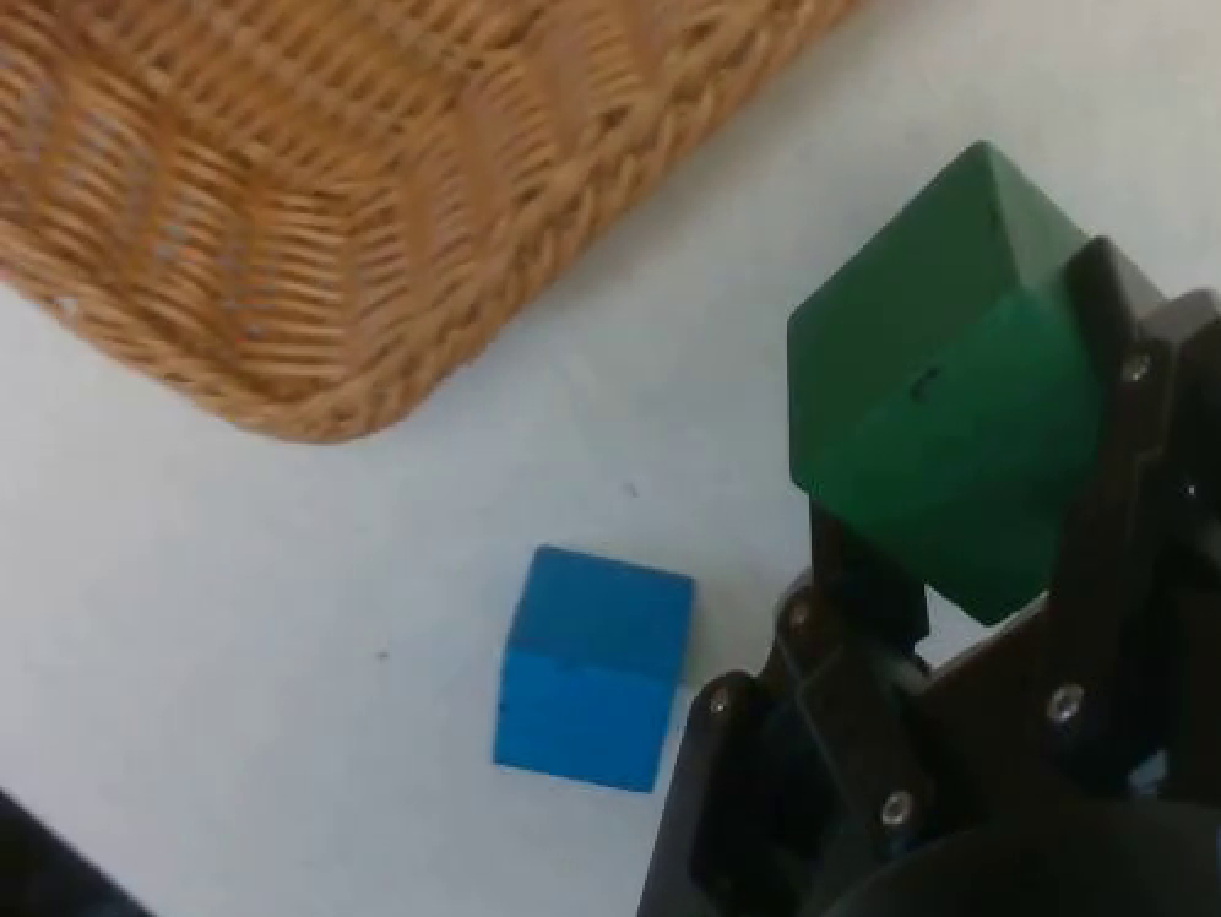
Planning a pinch grasp on the blue block located at <587, 665>: how wide is it in centimetres? Just the number. 4.9
How far away does the blue block located at <587, 665> sit from the point where this was shot in centimetres? Just the number. 42.1
